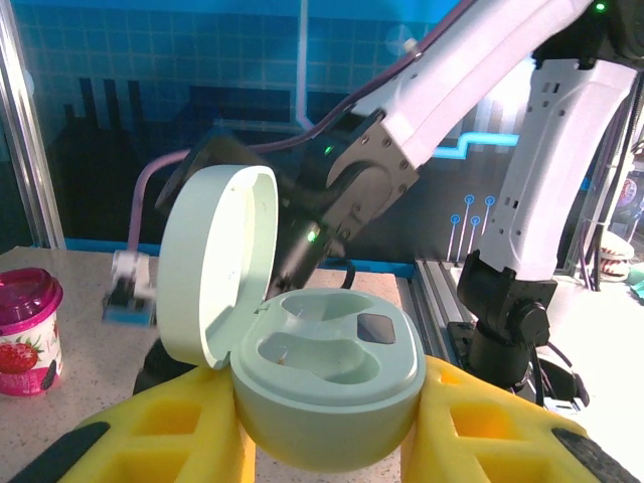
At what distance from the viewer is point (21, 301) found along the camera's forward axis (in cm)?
36.5

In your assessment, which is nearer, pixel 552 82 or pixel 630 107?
pixel 552 82

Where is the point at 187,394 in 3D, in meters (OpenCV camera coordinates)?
(-0.024, 0.028, 0.070)

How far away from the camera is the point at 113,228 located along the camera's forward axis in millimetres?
782

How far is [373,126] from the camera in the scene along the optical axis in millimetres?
263

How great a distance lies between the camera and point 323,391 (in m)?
0.06

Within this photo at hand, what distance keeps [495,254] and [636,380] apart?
0.901ft

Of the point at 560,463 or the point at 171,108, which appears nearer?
the point at 560,463

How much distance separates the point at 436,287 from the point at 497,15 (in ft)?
1.51

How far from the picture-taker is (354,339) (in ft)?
0.27

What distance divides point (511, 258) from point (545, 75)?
0.17m

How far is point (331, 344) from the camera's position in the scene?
8.0cm

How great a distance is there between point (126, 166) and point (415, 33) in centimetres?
55.9

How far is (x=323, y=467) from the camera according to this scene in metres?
0.07

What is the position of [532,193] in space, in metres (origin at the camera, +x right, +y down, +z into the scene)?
(0.191, -0.043, 0.353)

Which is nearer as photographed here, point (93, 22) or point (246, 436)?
point (246, 436)

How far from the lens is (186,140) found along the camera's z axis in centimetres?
70.2

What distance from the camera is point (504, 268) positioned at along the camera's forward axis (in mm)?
378

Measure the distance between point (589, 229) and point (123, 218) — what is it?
0.86m

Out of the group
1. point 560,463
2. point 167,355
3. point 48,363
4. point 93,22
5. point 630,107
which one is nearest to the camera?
point 560,463

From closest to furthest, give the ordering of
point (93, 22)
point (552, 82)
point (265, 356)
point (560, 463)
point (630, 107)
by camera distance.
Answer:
point (560, 463) → point (265, 356) → point (552, 82) → point (630, 107) → point (93, 22)

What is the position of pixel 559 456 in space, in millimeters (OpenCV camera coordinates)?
(34, 30, 55)

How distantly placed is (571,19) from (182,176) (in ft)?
1.00
